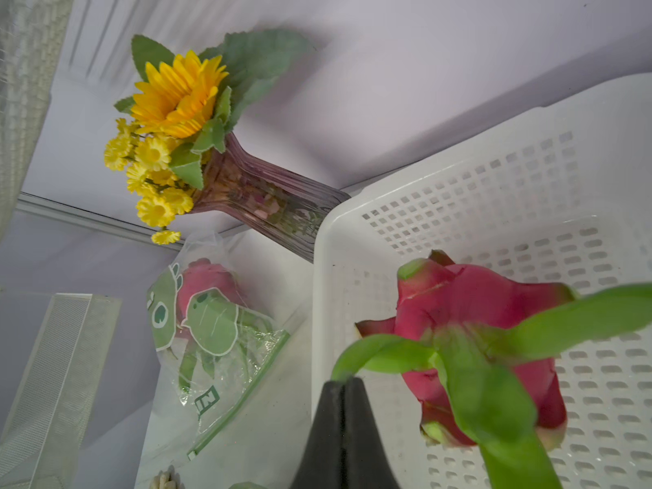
<question>Estimate depth: the spot at pixel column 381, row 262.</question>
<answer>Roughly 30.0 cm.</answer>
<question>checking depth order, the spot at pixel column 304, row 337 or the spot at pixel column 368, row 408 nearer the camera?</question>
<answer>The spot at pixel column 368, row 408.</answer>
<question>Distance from camera to the spot at pixel column 150, row 127: does it exceed 14 cm? True or false?</question>
<answer>True.</answer>
<question>Can you tell how far the spot at pixel column 483, row 147 is from the camera?</question>
<answer>Roughly 18.8 cm.</answer>
<question>The spot at pixel column 587, row 135 — depth?</question>
<answer>Roughly 16.3 cm.</answer>
<question>Give me the range from the camera to the spot at pixel column 502, row 47.</question>
<answer>Roughly 21.5 cm.</answer>
